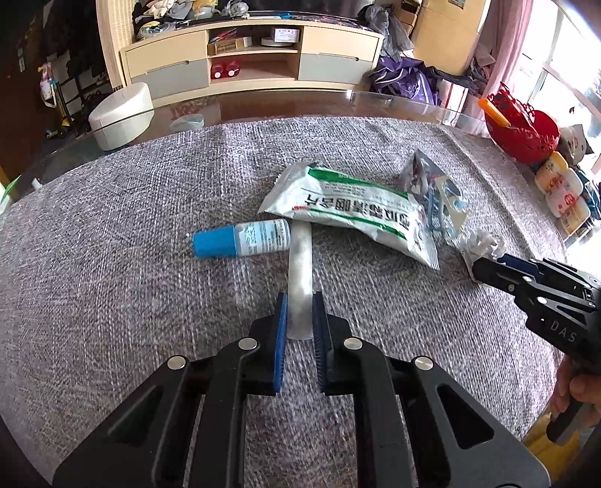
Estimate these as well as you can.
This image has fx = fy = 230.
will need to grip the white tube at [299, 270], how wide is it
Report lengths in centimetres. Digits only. 1.4
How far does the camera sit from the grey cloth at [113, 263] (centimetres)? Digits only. 12.4
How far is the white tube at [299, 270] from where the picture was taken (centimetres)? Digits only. 12.9
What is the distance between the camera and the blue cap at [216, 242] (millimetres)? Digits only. 124
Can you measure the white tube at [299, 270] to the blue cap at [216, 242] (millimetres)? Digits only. 50
